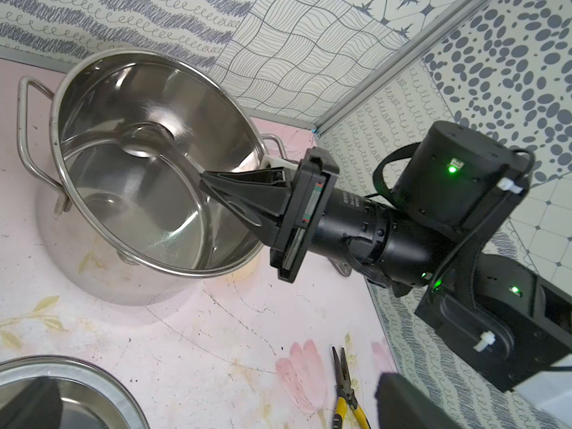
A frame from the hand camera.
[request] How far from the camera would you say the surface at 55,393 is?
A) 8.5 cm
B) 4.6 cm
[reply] A) 8.5 cm
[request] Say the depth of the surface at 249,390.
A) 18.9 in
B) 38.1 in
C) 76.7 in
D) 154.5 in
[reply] A) 18.9 in
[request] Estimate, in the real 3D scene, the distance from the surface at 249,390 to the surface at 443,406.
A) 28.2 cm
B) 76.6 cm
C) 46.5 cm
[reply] C) 46.5 cm
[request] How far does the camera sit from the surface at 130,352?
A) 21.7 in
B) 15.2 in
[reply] B) 15.2 in
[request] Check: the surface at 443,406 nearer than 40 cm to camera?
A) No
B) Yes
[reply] A) No
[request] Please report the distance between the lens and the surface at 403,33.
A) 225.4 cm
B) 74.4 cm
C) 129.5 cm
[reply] B) 74.4 cm
